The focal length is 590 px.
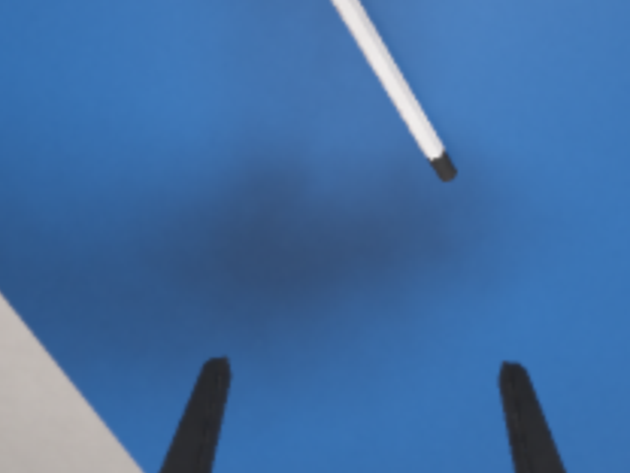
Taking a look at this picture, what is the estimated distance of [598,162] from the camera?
0.21 metres

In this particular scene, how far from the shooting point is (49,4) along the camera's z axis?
0.19m

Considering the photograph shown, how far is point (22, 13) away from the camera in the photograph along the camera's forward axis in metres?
0.19

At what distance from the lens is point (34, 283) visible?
0.941ft

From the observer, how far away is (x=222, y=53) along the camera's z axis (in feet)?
0.63

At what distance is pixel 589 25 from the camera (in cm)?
17.1
